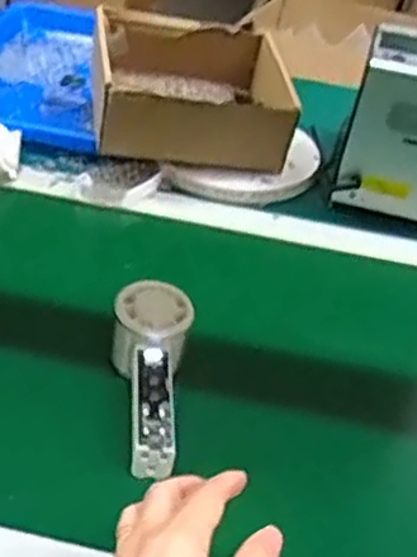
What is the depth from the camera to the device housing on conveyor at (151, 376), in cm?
59.9
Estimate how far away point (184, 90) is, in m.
0.85
